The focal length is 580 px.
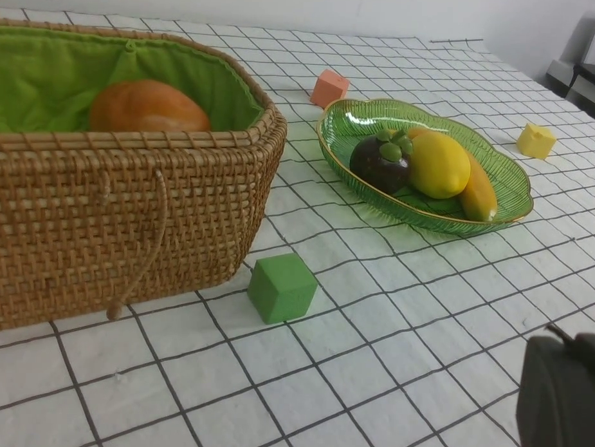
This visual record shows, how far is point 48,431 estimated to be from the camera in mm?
331

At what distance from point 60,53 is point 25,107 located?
0.163 feet

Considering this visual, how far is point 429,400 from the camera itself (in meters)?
0.415

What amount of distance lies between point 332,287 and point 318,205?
118 mm

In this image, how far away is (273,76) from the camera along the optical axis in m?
0.811

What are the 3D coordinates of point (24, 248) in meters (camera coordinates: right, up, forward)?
(-0.151, -0.014, 0.337)

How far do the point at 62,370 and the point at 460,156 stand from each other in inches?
16.83

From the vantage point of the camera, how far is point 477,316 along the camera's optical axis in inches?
19.93

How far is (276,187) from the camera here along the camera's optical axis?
1.921 feet

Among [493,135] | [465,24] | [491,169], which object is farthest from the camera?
[465,24]

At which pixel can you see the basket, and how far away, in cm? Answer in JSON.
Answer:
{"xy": [52, 211], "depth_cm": 33.2}

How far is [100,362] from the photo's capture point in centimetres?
37.4

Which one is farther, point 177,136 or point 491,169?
point 491,169

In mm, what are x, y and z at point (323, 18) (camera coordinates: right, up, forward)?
(46, 356, 1016)

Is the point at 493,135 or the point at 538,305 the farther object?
the point at 493,135

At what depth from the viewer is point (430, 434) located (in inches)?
15.43

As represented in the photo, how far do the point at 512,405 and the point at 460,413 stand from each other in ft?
0.164

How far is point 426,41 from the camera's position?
1.187 meters
